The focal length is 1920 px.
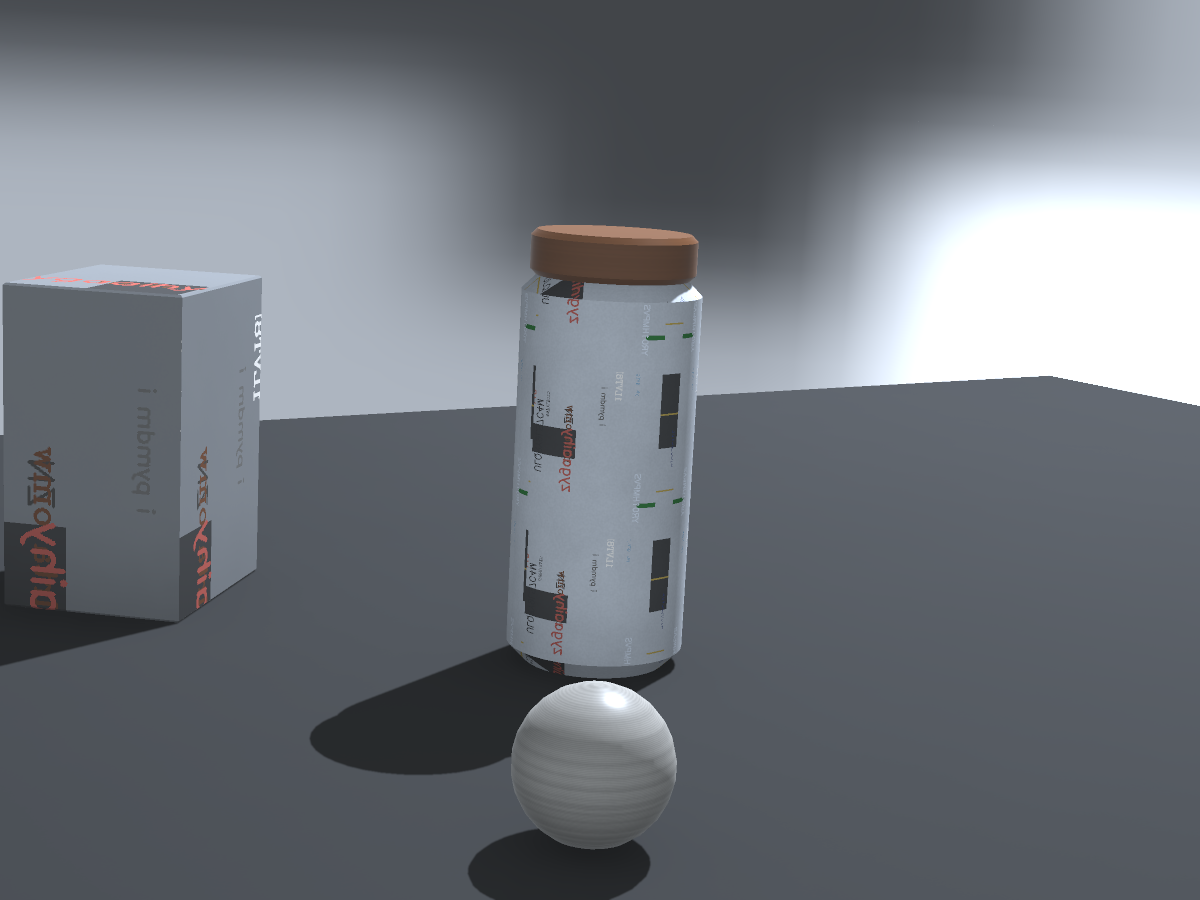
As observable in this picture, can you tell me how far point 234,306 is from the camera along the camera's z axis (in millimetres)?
705

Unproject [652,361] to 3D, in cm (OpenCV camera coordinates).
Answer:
(1.7, -2.8, 61.6)

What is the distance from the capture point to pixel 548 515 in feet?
2.059

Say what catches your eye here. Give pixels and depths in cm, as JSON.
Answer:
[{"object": "box", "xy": [130, 439], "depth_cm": 66.7}, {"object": "ball", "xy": [593, 765], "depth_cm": 47.3}]

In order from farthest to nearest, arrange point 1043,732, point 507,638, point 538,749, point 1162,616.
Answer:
point 1162,616 > point 507,638 > point 1043,732 > point 538,749

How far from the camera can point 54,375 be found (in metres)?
0.668

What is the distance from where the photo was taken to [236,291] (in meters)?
0.706

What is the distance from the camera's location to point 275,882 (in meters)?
0.464

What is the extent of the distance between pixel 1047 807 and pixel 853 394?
0.760 m

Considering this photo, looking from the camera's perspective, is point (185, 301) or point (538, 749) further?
point (185, 301)

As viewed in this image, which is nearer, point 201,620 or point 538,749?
point 538,749

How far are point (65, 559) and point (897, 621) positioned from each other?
1.008ft

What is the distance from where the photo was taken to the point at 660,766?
1.581 feet

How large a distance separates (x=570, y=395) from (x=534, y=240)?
0.053m

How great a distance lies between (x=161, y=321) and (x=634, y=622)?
192 millimetres

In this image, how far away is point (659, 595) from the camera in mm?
635

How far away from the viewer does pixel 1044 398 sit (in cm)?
131.4

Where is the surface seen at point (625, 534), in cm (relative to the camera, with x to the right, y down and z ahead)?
(0.8, 2.7, 62.4)
